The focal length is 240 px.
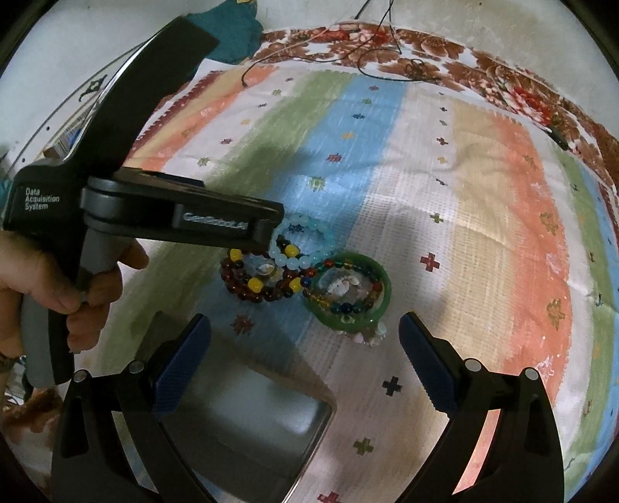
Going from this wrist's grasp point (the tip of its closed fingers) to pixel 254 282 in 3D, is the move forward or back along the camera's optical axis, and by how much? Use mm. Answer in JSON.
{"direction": "forward", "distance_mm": 80}

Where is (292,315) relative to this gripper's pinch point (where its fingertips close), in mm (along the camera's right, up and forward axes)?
(-16, -19, 80)

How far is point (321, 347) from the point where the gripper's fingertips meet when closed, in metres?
0.08

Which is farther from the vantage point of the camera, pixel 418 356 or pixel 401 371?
pixel 401 371

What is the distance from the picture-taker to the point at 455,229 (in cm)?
22.2

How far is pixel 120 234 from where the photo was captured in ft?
0.23

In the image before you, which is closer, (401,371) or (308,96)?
(401,371)

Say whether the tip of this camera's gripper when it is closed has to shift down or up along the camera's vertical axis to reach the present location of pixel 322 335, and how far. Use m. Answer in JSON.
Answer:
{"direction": "down", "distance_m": 0.034}

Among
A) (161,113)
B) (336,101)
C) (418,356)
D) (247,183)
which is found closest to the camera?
(418,356)

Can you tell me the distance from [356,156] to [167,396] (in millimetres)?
312

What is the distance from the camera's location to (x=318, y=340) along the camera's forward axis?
194 millimetres

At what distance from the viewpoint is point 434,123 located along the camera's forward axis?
320mm

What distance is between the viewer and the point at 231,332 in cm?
20.7

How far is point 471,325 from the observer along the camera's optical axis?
0.574 feet

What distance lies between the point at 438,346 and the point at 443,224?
184 mm

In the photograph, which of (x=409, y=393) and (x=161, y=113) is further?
(x=161, y=113)

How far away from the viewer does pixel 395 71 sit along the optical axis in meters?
0.44

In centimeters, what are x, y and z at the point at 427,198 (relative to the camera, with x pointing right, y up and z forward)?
(13.5, 6.2, 24.4)

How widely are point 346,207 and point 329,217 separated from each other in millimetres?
22

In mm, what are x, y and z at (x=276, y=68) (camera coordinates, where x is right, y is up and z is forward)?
(-87, 500, 497)

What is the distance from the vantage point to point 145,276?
0.781 ft

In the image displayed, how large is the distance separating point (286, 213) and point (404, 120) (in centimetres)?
26.1

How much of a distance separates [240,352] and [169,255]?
0.476 ft

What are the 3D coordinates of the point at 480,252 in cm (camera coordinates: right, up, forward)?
(18.2, 0.0, 20.5)

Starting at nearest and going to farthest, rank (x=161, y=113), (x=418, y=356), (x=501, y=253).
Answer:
1. (x=418, y=356)
2. (x=501, y=253)
3. (x=161, y=113)

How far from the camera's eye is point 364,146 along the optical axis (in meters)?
0.30

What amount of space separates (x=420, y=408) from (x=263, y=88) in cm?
60.6
